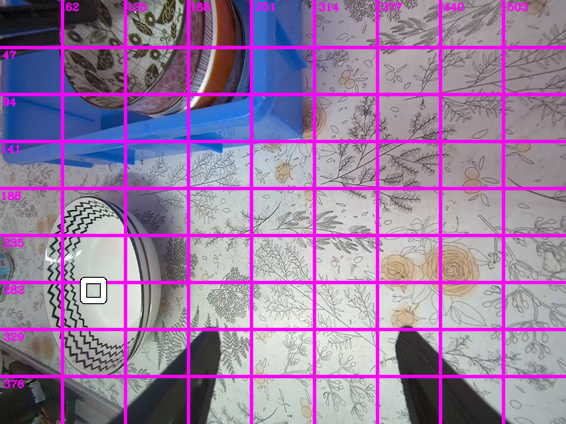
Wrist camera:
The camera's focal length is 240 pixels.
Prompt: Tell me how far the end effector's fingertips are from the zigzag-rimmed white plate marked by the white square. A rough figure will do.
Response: Approx. 402 mm.

